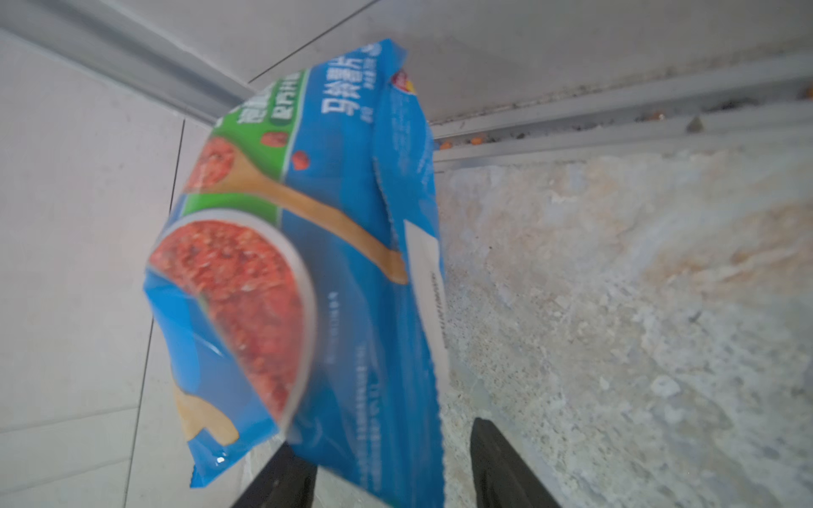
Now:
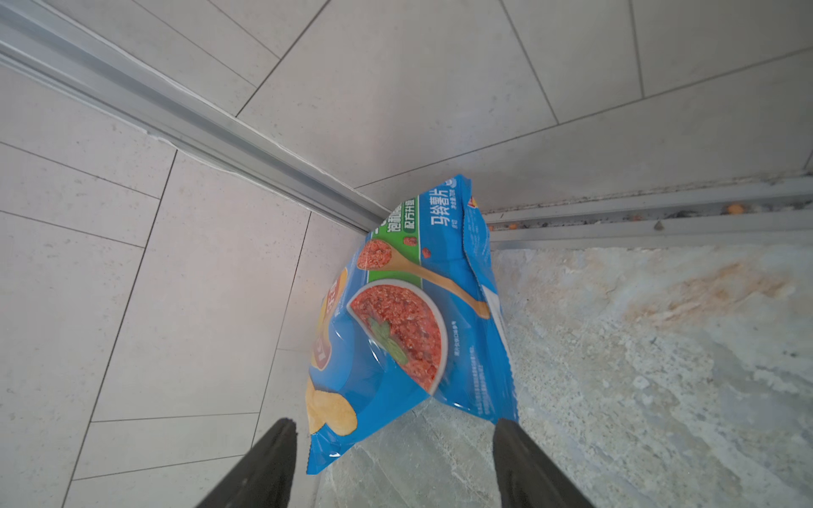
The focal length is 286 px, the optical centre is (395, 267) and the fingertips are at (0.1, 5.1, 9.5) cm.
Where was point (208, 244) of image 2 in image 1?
out of view
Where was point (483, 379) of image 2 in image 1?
[376, 415]
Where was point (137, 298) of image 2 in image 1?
out of view
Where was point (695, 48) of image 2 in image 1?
out of view
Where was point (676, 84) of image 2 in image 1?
out of view
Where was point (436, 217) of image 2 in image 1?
[334, 101]
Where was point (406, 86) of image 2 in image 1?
out of view
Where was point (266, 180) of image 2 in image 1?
[87, 61]
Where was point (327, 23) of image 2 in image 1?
out of view
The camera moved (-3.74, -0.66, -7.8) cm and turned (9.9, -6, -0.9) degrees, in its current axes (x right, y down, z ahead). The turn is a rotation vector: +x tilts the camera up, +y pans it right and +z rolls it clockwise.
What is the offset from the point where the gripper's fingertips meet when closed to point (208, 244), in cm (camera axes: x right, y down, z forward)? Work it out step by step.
Same point in image 1: out of view, so can't triangulate
Depth: about 26.5 cm
Right of the camera = (x - centre x) * depth / focal length = (208 - 395) * 26.5 / 286 = -17.3 cm
Down from the camera = (y - centre y) * depth / focal length = (244 - 267) * 26.5 / 286 = -2.1 cm
From the fingertips = (right, down, depth) - fingertips = (-17.3, -2.1, 26.5) - (0.1, 5.1, 9.5) = (-17.4, -7.2, 17.0) cm
Between the fingers? no
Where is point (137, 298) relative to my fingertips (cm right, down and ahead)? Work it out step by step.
Same point in image 1: out of view, so can't triangulate
Depth: about 23.6 cm
Right of the camera: about -21.3 cm
Down from the camera: about 2.4 cm
From the fingertips = (right, down, depth) - fingertips = (-21.3, 2.4, 23.6) - (0.1, 5.1, 9.5) = (-21.4, -2.7, 14.1) cm
Between the fingers? no
